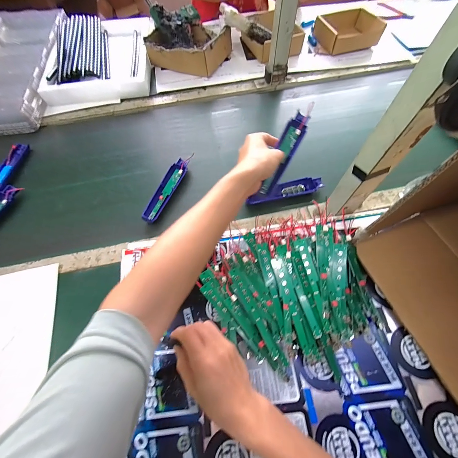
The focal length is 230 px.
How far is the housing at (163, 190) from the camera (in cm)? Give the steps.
Opposite edges: (190, 156), (148, 223)
Real span: about 17.2 cm
Span in the image = sqrt((190 - 148)^2 + (223 - 156)^2) = 79 px
Distance = focal length * real span / span in the image = 230 * 17.2 / 79 = 50.1 cm
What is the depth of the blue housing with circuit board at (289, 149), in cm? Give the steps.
Opposite edges: (311, 102), (263, 194)
Real span: about 19.1 cm
Span in the image = sqrt((311 - 263)^2 + (194 - 102)^2) = 104 px
Distance = focal length * real span / span in the image = 230 * 19.1 / 104 = 42.2 cm
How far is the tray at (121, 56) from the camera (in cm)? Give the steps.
Opposite edges: (44, 68), (151, 68)
Real span: about 32.9 cm
Span in the image = 151 - 44 = 107 px
Distance = focal length * real span / span in the image = 230 * 32.9 / 107 = 70.7 cm
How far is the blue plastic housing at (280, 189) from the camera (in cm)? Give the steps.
Opposite edges: (247, 199), (322, 184)
Real span: about 16.6 cm
Span in the image = sqrt((322 - 247)^2 + (199 - 184)^2) = 76 px
Distance = focal length * real span / span in the image = 230 * 16.6 / 76 = 50.2 cm
